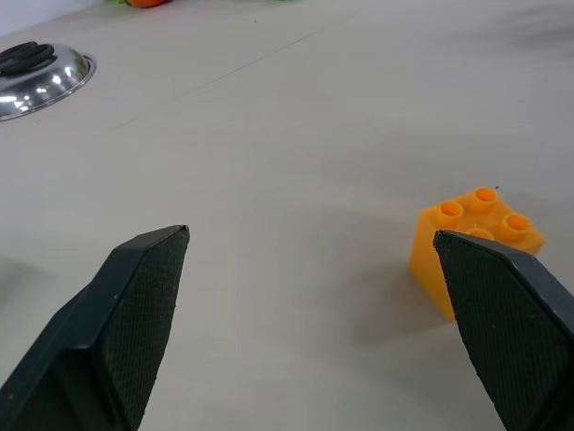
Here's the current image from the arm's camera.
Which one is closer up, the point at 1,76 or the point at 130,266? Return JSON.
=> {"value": "point at 130,266"}
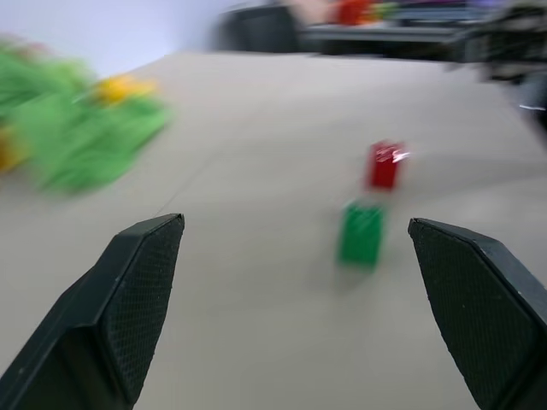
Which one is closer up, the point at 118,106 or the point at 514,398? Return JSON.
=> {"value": "point at 514,398"}
